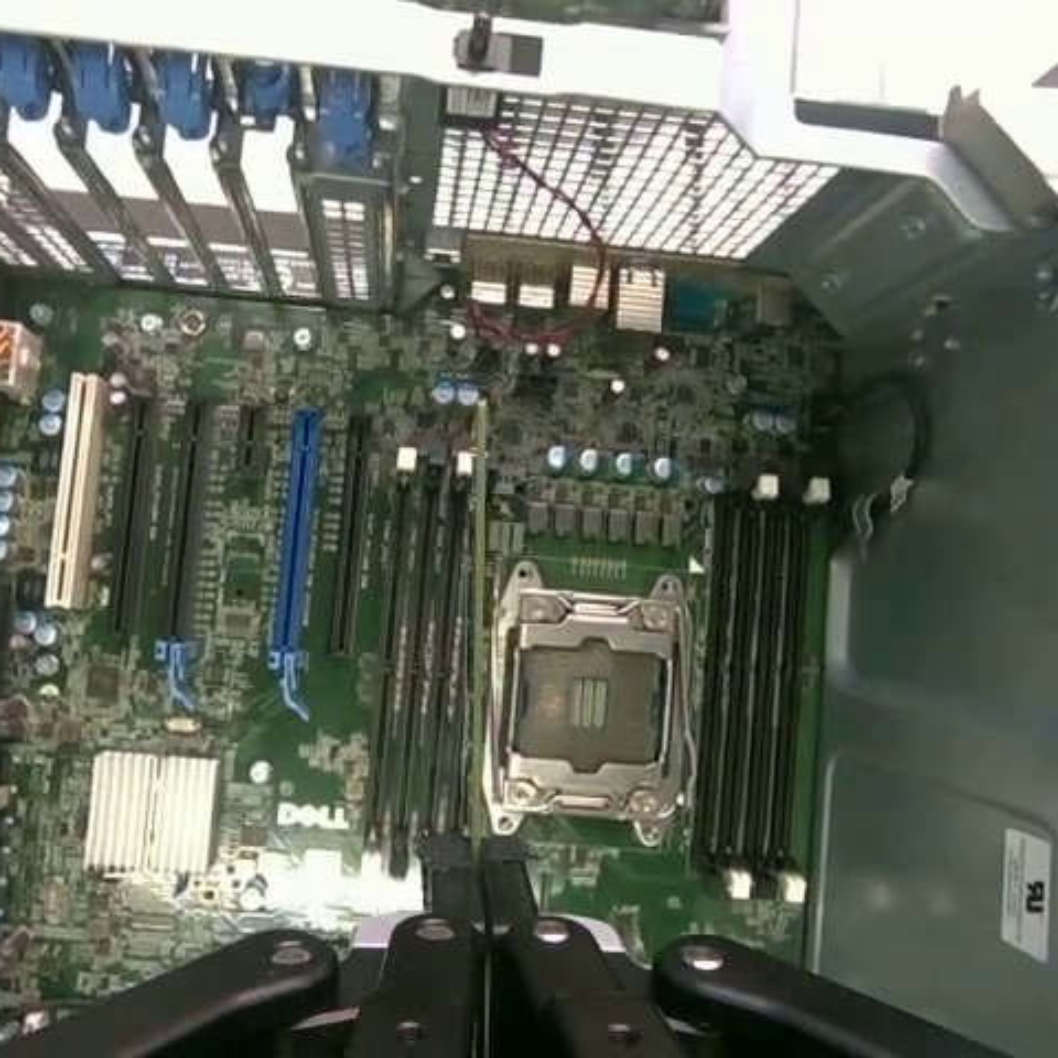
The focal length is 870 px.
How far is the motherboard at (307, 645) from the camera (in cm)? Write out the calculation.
Physical size: about 30.7 cm
Edges: (12, 652), (821, 633)
Apparent size = sqrt((821 - 12)^2 + (652 - 633)^2) = 809 px
Depth = focal length * physical size / apparent size = 870 * 30.7 / 809 = 33.0 cm
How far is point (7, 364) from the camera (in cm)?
30.3
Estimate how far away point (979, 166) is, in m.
0.208
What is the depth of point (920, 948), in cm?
26.3
